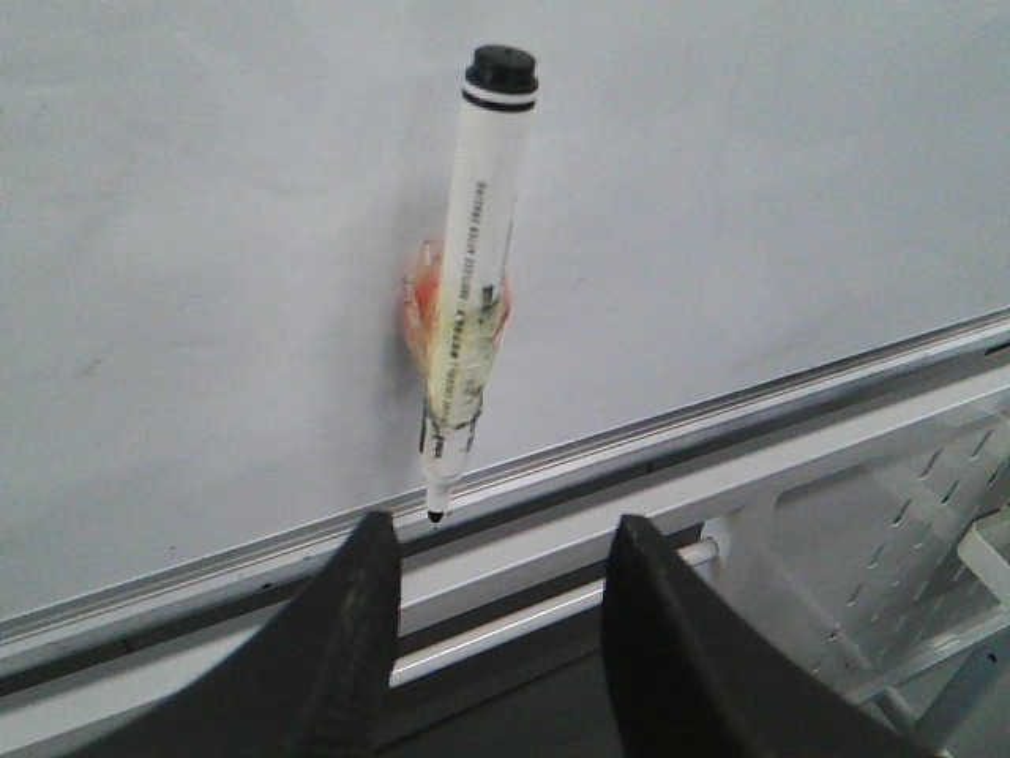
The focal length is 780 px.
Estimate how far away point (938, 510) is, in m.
0.486
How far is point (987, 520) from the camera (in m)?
0.528
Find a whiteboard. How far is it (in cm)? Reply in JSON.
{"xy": [766, 185], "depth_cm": 23.7}
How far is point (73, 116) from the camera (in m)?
0.149
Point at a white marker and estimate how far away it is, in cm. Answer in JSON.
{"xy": [499, 87], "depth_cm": 16.0}
